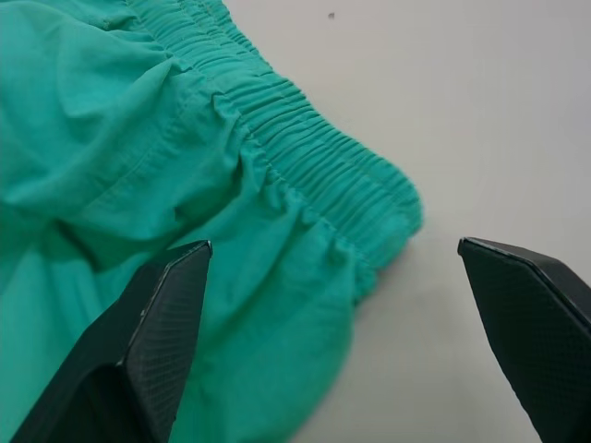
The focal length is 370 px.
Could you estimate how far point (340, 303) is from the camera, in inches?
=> 3.8 in
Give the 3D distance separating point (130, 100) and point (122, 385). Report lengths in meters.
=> 0.084 m
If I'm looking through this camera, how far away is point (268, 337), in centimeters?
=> 9.9 cm
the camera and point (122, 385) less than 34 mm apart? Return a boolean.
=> False
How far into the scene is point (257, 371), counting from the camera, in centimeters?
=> 9.7 cm
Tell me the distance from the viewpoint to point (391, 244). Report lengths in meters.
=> 0.102 m
